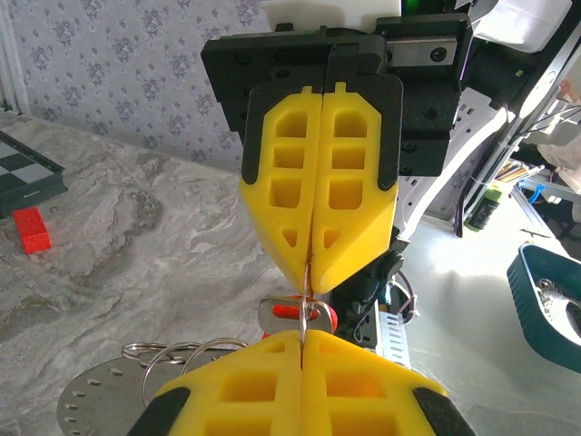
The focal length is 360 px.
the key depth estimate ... 11.4 cm
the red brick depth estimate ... 47.3 cm
